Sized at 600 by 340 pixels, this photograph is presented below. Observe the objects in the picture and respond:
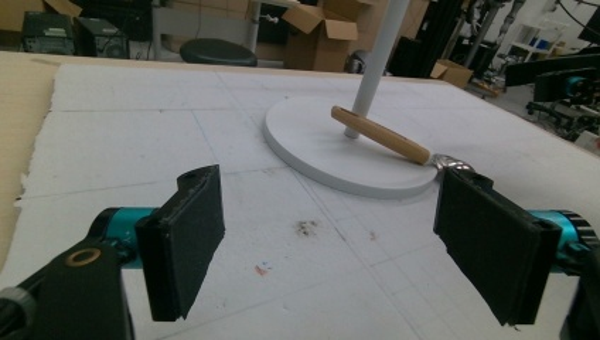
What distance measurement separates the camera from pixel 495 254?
2.91 inches

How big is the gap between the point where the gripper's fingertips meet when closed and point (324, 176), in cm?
17.5

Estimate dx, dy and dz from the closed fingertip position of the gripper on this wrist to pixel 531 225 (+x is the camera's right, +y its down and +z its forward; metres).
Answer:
(0.040, 0.004, -0.049)

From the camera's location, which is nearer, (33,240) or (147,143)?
(33,240)

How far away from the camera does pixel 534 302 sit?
6.7cm

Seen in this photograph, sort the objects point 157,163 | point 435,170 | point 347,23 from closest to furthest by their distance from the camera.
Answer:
point 157,163 < point 435,170 < point 347,23

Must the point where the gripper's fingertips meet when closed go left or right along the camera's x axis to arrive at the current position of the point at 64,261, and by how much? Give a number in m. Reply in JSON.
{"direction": "left", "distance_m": 0.055}

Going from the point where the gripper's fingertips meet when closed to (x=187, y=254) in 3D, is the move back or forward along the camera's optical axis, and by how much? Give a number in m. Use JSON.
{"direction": "back", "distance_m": 0.040}

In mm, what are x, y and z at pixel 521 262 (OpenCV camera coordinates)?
(48, 20, 66)

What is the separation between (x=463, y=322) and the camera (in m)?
0.199

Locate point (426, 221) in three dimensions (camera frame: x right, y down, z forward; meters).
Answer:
(0.115, 0.047, 0.279)

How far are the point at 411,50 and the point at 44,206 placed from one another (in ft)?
11.076

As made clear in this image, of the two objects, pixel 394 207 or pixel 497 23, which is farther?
pixel 497 23

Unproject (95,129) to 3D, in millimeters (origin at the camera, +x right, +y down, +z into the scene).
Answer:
(-191, -37, 284)

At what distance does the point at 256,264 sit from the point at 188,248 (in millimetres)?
134

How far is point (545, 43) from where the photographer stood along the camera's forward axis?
3.971 m

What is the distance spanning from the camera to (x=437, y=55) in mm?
1503

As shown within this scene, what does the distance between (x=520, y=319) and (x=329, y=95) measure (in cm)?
45.6

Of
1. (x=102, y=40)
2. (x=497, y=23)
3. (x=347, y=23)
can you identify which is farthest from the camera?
(x=497, y=23)

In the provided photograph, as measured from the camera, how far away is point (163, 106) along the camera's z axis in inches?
13.67

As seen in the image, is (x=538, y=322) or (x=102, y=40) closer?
(x=538, y=322)

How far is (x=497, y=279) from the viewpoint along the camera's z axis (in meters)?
0.073

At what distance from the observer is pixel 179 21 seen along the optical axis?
1.830 meters

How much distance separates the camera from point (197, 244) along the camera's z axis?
0.079 meters

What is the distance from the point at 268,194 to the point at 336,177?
0.218 feet

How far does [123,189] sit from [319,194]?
0.516ft

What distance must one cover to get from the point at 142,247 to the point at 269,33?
2.868 metres
